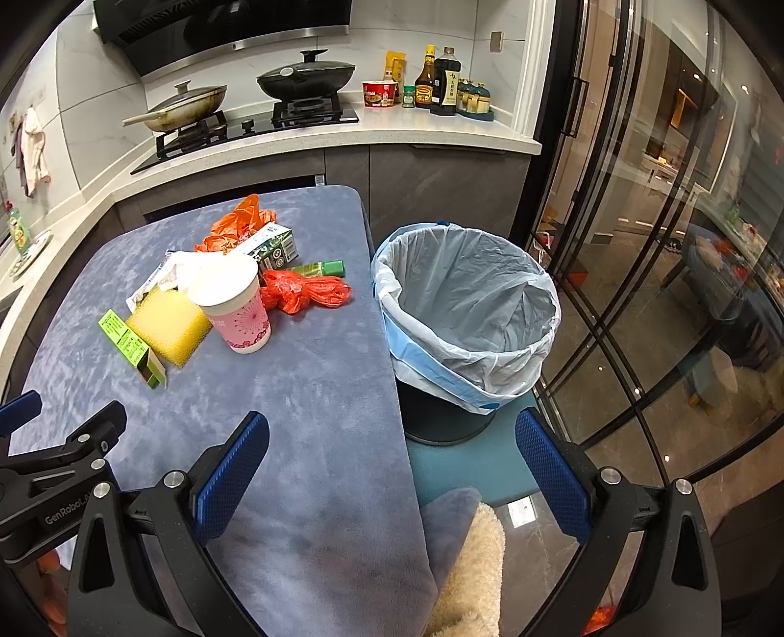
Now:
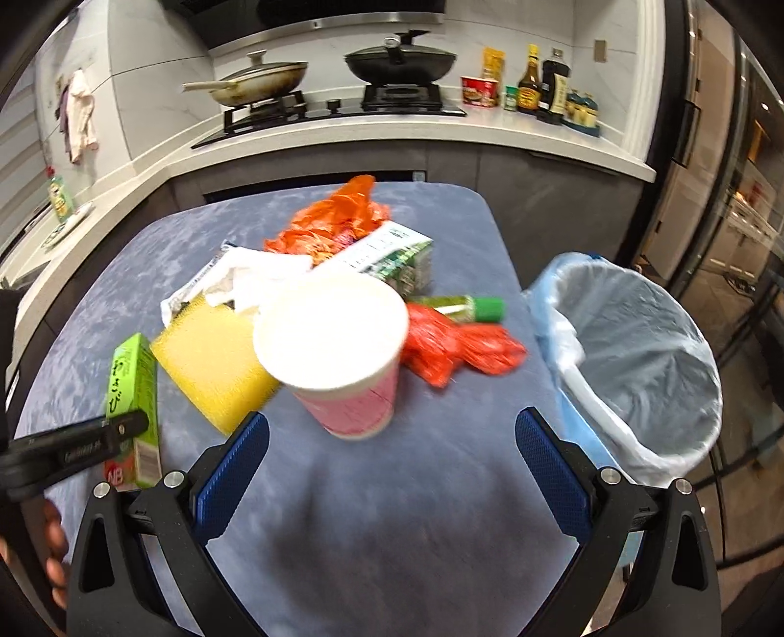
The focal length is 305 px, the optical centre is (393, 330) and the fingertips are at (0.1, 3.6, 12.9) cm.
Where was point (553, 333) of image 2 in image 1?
[377, 277]
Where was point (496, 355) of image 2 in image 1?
[331, 293]
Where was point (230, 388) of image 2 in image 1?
[180, 337]
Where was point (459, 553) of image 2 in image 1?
[308, 410]
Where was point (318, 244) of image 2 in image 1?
[226, 243]
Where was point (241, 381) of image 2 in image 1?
[187, 331]
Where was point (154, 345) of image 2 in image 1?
[127, 323]
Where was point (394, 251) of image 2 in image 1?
[266, 240]
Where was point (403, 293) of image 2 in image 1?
[276, 266]
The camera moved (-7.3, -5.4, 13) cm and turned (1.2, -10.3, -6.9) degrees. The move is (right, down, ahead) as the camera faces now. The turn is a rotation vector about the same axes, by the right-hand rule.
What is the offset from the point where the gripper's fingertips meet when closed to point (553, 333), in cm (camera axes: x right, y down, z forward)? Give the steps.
In image 1: (377, 277)
Lens distortion: too large to triangulate
Depth ≈ 21.2 cm
Right of the camera ≈ 12.3 cm
Down from the camera ≈ 0.3 cm
Offset = (right, down, depth) - fingertips = (12.3, 0.3, 21.2) - (0.1, 3.6, 12.9) = (12.2, -3.3, 8.3) cm
Between the fingers? no
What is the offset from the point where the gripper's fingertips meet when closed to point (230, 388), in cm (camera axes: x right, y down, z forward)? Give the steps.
In image 1: (180, 337)
Lens distortion: too large to triangulate
Depth ≈ 17.7 cm
Right of the camera ≈ -10.7 cm
Down from the camera ≈ 3.8 cm
Offset = (right, down, depth) - fingertips = (-10.7, 3.8, 17.7) - (0.1, 3.6, 12.9) = (-10.8, 0.2, 4.8) cm
Between the fingers? no
